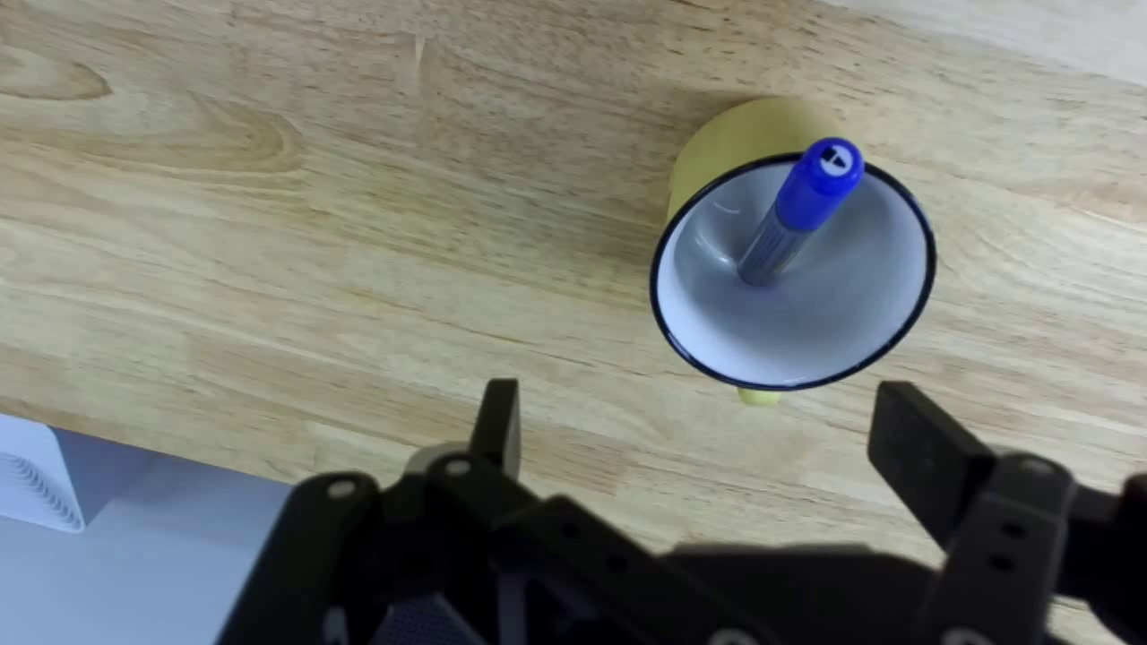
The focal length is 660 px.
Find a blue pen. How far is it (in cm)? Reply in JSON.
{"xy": [826, 173], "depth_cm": 18.4}
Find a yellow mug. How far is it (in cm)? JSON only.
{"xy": [790, 334], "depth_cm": 27.3}
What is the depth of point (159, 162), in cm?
33.6
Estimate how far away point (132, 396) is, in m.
0.44
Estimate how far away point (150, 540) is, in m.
0.97
